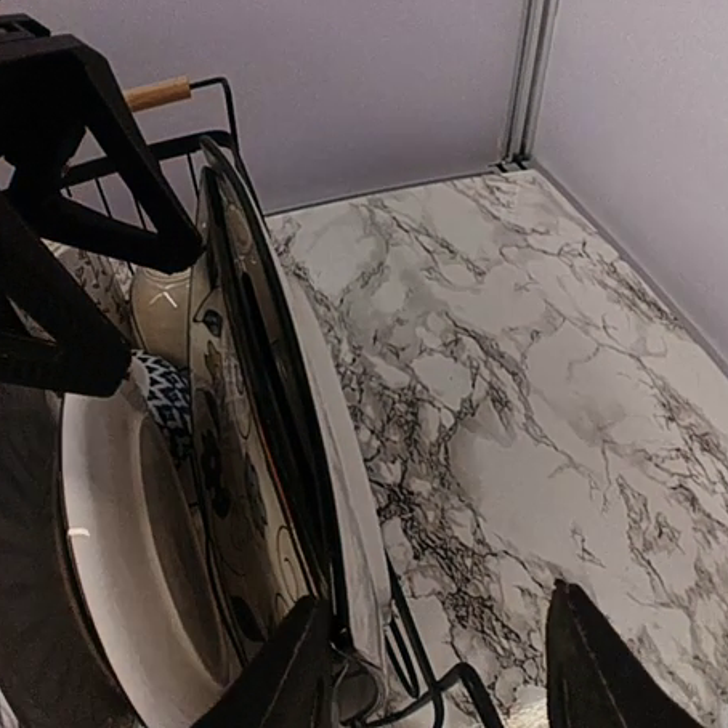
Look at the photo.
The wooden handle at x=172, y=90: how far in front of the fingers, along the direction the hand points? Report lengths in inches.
About 13.5 inches along the axis.

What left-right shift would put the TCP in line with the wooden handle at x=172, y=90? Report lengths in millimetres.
Close to 191 millimetres left.

